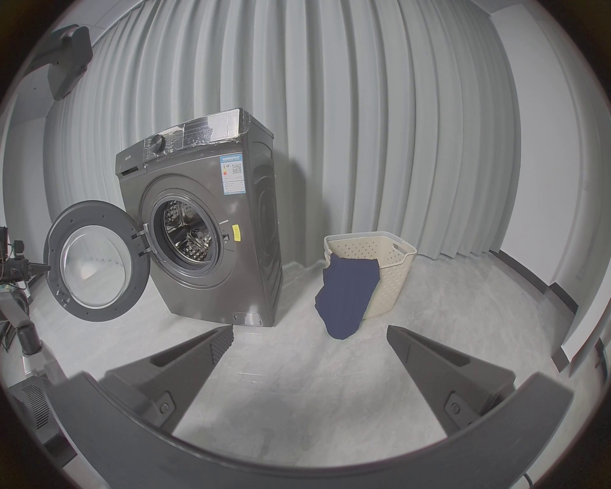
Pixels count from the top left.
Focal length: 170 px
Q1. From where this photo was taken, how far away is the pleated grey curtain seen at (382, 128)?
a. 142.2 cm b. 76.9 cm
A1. b.

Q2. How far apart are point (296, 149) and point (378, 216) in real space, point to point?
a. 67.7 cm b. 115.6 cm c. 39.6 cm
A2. a.

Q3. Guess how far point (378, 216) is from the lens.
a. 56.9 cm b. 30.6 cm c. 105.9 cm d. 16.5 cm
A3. c.

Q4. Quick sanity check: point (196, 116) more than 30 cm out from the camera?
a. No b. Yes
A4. b.

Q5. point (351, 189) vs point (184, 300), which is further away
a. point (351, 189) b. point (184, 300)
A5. a.

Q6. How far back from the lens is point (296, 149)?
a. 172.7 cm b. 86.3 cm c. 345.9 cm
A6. b.

